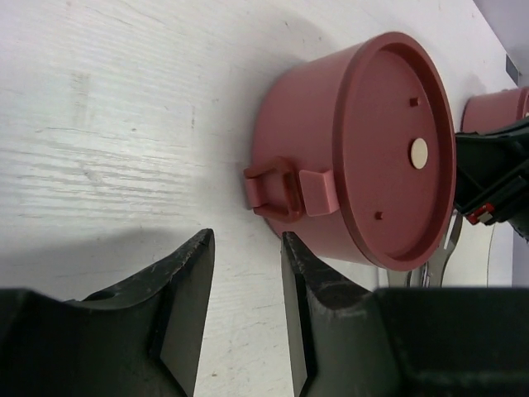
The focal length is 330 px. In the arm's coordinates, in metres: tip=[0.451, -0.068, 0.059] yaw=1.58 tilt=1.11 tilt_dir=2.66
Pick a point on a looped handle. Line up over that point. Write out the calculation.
Looped handle: pixel (272, 186)
Spot straight below the gripper: (193, 232)
Error right in the picture ~ 0.039 m
Error up in the picture ~ 0.027 m
Picture right, in the arm's axes = (cos(yaw), sin(yaw)) = (cos(1.58), sin(1.58)) = (-0.009, 1.000)
Picture up, in the arm's axes = (-sin(yaw), cos(yaw)) = (-1.000, -0.009)
Move = error right * picture right + error up * picture up = 0.039 * (-0.009, 1.000) + 0.027 * (-1.000, -0.009) = (-0.027, 0.039) m
Target = tip + move = (0.451, -0.068) + (-0.027, 0.039) = (0.424, -0.029) m
Distance to move = sqrt((-0.027)**2 + 0.039**2) = 0.047 m
Lined up to begin with (within 0.02 m)? 0.047 >= 0.02, so no
